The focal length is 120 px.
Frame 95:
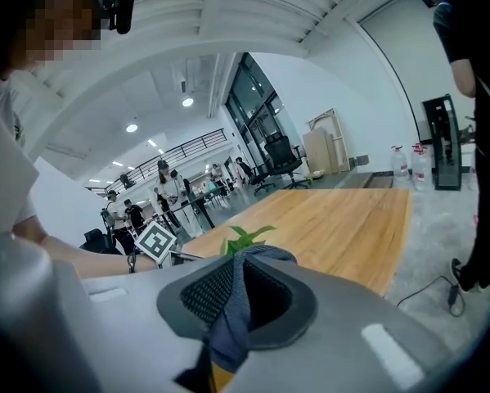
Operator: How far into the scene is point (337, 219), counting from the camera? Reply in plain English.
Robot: Seen from the camera, point (337, 219) lies at a depth of 43 centimeters.
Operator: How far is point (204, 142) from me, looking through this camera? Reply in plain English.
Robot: In camera coordinates, point (204, 142) has a depth of 638 centimeters.
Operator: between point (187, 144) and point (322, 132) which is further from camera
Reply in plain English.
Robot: Checking point (187, 144) against point (322, 132), the farther from the camera turns out to be point (187, 144).
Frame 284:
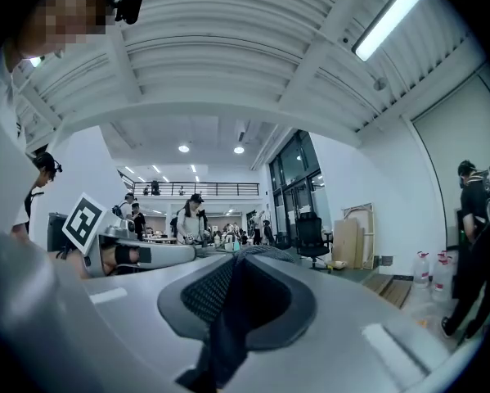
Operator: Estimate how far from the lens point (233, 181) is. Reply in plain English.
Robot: Point (233, 181) has a depth from the camera of 750 centimeters.
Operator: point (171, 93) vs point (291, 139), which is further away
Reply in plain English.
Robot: Of point (171, 93) and point (291, 139), the one farther from the camera is point (291, 139).
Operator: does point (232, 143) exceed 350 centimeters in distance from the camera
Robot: Yes.
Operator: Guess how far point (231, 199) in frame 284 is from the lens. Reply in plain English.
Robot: Point (231, 199) in frame 284 appears at a camera distance of 705 centimeters.
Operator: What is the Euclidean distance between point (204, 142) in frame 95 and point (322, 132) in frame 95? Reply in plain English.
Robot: Measured point to point, point (204, 142) in frame 95 and point (322, 132) in frame 95 are 599 centimeters apart.
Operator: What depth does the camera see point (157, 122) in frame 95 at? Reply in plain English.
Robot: Along the camera's viewing axis, point (157, 122) in frame 95 is 512 centimeters out.
